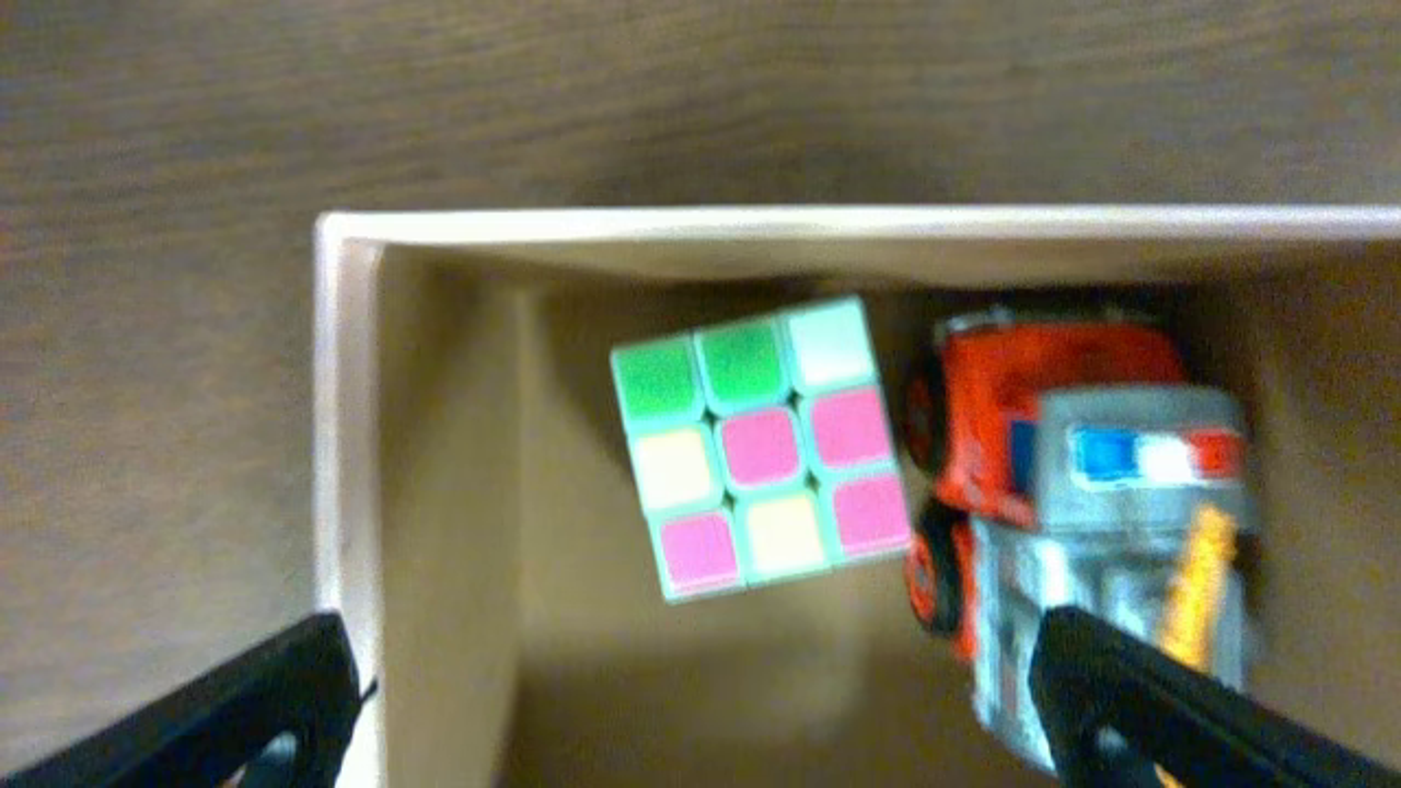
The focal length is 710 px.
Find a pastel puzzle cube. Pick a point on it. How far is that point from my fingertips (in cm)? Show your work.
Where the fingertips would meet: pixel (698, 648), depth ~ 9.5 cm
Pastel puzzle cube: pixel (751, 406), depth ~ 15.9 cm
Forward = object depth - fingertip depth = 15.9 - 9.5 = 6.4 cm
Right of the fingertips ~ 1.1 cm
Down from the fingertips ~ -3.2 cm
Distance = sqrt(forward**2 + right**2 + down**2) = sqrt(6.4**2 + 1.1**2 + (-3.2)**2) = 7.2 cm
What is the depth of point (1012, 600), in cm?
15.5
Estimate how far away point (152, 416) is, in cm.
22.7
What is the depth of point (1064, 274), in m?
0.159
